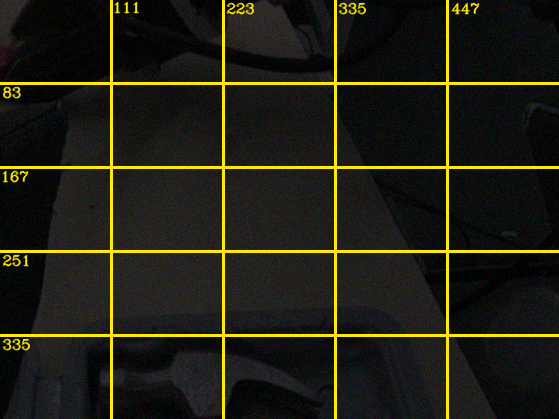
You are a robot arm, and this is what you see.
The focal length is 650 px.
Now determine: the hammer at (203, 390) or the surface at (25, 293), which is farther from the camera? hammer at (203, 390)
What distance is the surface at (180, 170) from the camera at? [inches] 12.5
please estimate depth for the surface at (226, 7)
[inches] 11.5
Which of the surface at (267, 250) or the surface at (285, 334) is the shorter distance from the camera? surface at (285, 334)
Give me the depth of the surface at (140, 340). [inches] 8.7
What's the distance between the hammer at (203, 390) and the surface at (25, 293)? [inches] 5.6
